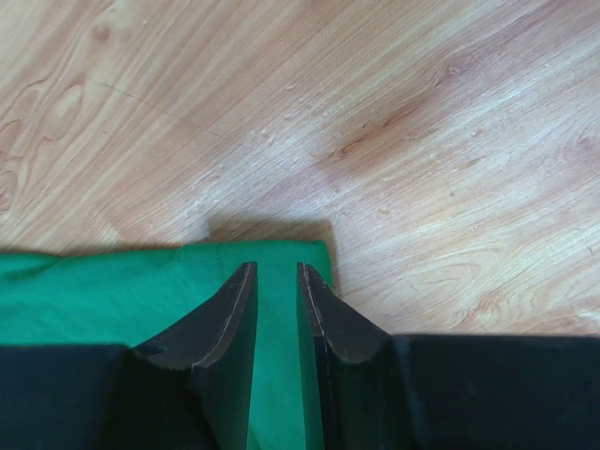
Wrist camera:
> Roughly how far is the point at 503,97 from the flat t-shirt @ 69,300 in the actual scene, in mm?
277
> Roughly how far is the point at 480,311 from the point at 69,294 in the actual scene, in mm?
250
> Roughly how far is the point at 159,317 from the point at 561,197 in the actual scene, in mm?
228
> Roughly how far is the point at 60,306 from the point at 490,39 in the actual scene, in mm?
294
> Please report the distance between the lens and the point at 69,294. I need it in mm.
261
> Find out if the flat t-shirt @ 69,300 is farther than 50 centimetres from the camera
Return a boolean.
False
